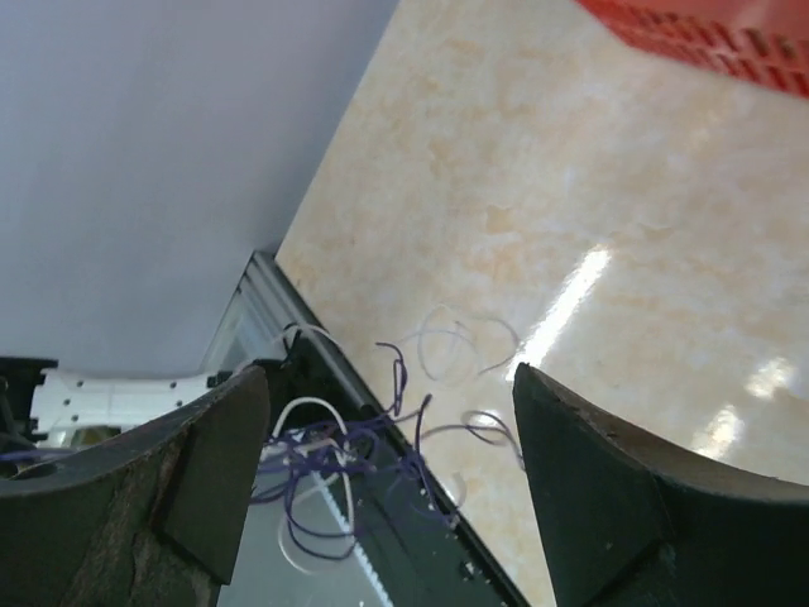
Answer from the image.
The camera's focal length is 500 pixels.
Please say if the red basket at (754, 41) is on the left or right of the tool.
right
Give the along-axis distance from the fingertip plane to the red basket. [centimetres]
20.6 cm
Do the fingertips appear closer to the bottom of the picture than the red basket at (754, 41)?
yes
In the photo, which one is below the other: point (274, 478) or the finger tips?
point (274, 478)
